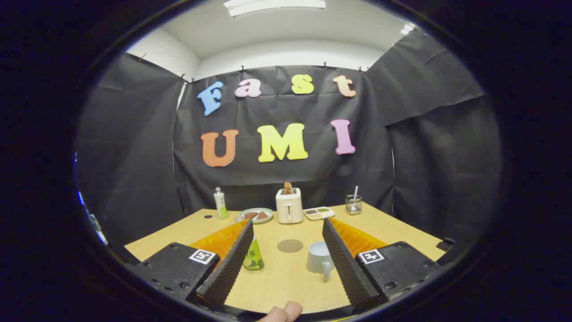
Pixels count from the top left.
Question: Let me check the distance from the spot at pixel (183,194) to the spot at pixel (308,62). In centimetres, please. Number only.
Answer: 172.1

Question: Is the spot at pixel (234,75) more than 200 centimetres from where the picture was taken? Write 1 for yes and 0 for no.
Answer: 0

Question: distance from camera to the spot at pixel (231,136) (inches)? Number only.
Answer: 37.9

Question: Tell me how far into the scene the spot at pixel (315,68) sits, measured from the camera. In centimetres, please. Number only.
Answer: 103.5

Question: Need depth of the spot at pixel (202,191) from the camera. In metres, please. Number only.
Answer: 0.882

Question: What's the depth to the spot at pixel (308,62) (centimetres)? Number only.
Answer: 104.6

